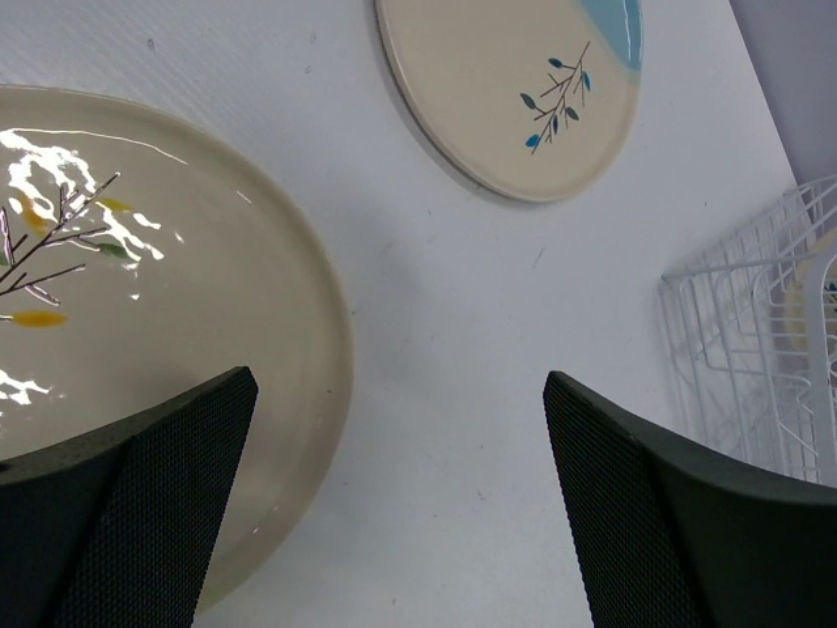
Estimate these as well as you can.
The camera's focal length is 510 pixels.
how far ahead of the gripper tips is the plate at (190,274) along its axis
In inches, please. -> 2.4 inches.
how far ahead of the gripper tips is the dish rack at (753,300) along its axis
In inches, please. -> 9.1 inches.
Lateral shift needed to align the end effector with the dish rack at (753,300), in inches? -> Right 12.3 inches.
Is the plate at (190,274) sitting left or right of the fingertips? -> Left.
